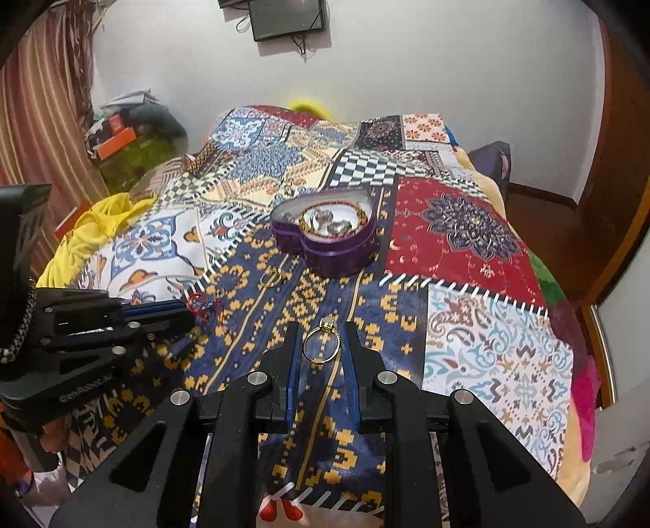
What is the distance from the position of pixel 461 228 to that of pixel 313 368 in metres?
0.19

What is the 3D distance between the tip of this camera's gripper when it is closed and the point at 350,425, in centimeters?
5.1

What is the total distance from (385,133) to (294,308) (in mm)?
640

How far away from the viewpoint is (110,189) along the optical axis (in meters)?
1.31

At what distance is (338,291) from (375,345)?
0.183 ft

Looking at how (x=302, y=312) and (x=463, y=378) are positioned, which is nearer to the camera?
(x=463, y=378)

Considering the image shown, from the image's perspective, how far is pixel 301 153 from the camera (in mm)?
375

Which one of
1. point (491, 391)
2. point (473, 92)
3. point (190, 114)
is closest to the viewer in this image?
point (491, 391)

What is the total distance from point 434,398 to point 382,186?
0.895 feet

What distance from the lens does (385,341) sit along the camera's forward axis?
14.6 centimetres

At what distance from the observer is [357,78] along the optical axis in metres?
1.07

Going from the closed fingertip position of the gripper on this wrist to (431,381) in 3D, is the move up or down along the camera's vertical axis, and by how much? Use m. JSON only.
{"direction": "down", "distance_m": 0.027}

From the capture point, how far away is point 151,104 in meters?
1.15

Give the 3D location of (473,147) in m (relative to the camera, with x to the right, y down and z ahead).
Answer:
(0.959, -0.740, 1.181)

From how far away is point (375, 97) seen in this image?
1.13 metres

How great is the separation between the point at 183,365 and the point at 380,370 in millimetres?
138

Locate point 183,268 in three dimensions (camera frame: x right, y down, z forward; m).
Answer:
(-0.123, 0.000, 0.211)

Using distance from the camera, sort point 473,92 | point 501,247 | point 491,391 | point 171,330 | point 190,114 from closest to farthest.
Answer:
point 491,391, point 171,330, point 501,247, point 473,92, point 190,114

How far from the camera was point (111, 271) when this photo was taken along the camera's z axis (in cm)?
20.1

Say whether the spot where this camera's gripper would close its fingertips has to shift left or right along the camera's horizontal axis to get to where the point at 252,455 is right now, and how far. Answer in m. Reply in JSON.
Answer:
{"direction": "left", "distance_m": 0.018}

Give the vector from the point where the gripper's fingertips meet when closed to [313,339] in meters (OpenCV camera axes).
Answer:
(-0.003, 0.009, 0.030)

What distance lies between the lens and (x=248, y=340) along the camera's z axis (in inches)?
6.46

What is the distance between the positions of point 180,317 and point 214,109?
5.555 ft

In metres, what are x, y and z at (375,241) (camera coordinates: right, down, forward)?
(0.050, -0.023, 0.207)

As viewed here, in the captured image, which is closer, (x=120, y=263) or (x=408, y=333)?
(x=408, y=333)

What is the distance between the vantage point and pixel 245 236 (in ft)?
0.86

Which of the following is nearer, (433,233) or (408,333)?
(408,333)
